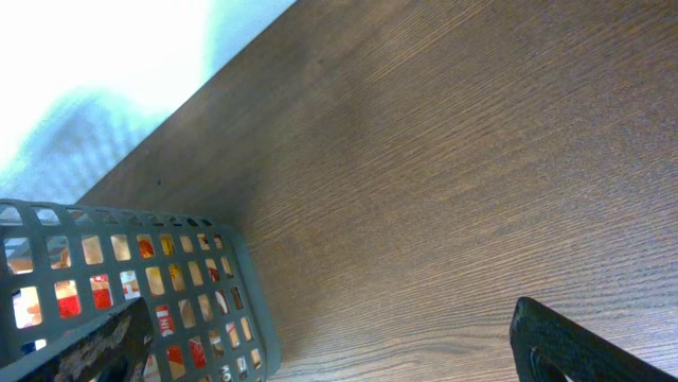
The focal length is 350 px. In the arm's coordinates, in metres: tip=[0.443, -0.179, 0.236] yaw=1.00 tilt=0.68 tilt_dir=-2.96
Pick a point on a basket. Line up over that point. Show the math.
Basket: at (92, 258)
Spot straight below the gripper: (469, 239)
Gap right in the image ≈ -0.260 m
Gap up in the image ≈ -0.013 m
Image right, in the arm's axes = (cos(yaw), sin(yaw)) = (cos(1.00), sin(1.00)) = (0.540, 0.841)
Image up, in the arm's axes = (-sin(yaw), cos(yaw)) = (-0.841, 0.540)
Move = gap right · image right + gap up · image up = -0.260 · (0.540, 0.841) + (-0.013) · (-0.841, 0.540) = (-0.129, -0.226) m
Goal = tip + move = (0.443, -0.179) + (-0.129, -0.226) = (0.314, -0.405) m
Length of the move = √((-0.129)² + (-0.226)²) = 0.260 m
Already lined up (within 0.02 m)? 0.260 ≥ 0.02, so no
